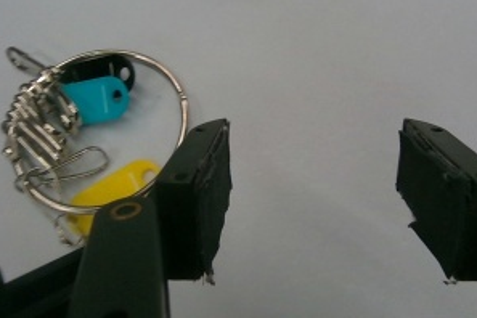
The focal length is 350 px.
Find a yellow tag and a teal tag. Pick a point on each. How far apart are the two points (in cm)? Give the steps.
Yellow tag: pixel (126, 180), depth ~ 16.8 cm
Teal tag: pixel (100, 97), depth ~ 17.3 cm
Offset across the image ~ 4.3 cm
Depth offset = 17.3 - 16.8 = 0.5 cm
Distance = sqrt(offset across the image**2 + depth offset**2) = sqrt(4.3**2 + 0.5**2) = 4.3 cm
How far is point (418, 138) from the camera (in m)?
0.091
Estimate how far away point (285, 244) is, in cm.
16.1
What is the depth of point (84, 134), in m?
0.181
